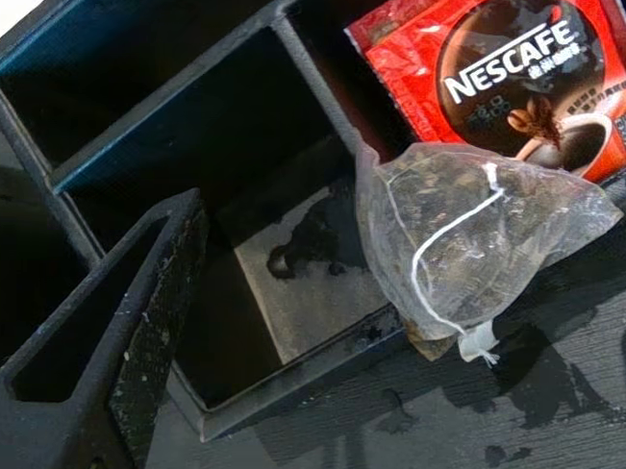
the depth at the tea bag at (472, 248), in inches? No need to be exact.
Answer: 5 in
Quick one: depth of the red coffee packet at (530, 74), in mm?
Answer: 163 mm
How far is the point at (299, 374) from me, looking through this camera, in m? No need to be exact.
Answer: 0.17 m
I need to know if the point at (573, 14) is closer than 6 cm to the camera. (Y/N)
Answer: N
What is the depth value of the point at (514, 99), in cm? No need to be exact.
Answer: 17 cm
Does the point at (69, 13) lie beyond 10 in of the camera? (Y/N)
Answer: N
